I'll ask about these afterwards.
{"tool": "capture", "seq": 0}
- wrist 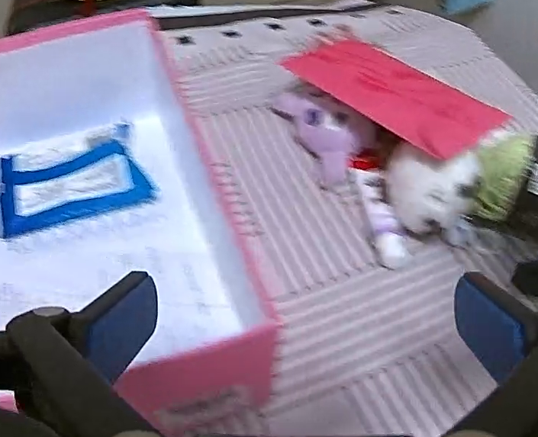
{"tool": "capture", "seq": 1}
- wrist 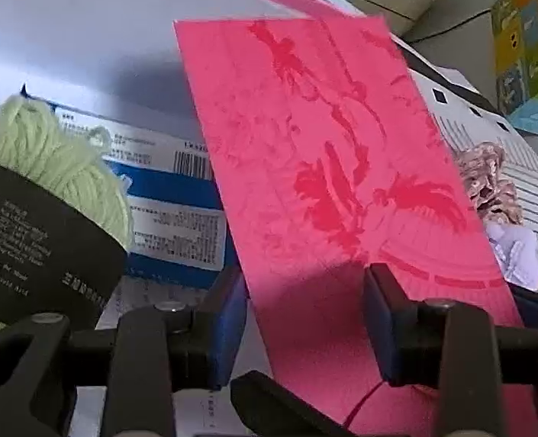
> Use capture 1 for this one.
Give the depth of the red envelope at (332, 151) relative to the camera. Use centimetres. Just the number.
18
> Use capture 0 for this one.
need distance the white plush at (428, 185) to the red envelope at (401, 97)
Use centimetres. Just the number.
7
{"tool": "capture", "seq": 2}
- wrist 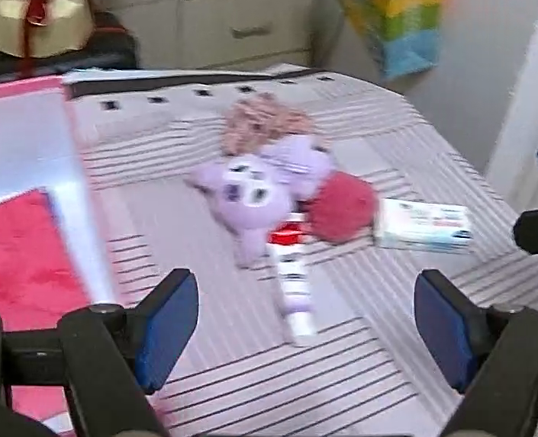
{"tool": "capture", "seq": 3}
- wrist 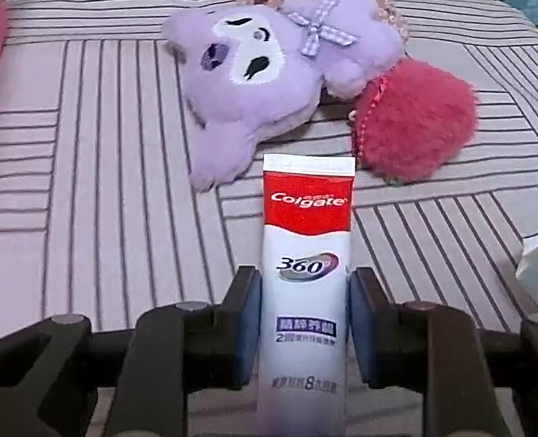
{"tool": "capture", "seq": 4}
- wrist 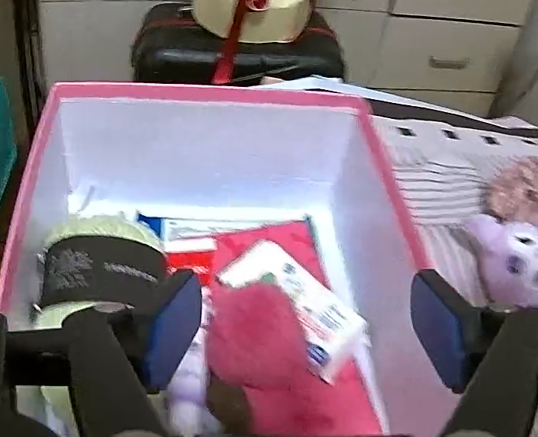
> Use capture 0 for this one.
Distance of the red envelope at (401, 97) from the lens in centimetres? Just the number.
42
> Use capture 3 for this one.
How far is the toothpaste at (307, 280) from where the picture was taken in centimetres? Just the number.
14
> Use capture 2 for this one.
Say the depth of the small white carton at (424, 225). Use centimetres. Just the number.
47
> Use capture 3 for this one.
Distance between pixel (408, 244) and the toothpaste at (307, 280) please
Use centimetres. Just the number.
10
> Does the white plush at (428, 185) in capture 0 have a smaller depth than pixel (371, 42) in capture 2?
Yes.
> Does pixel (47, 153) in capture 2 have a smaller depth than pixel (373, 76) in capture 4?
Yes.
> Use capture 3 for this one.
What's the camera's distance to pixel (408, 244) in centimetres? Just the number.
23
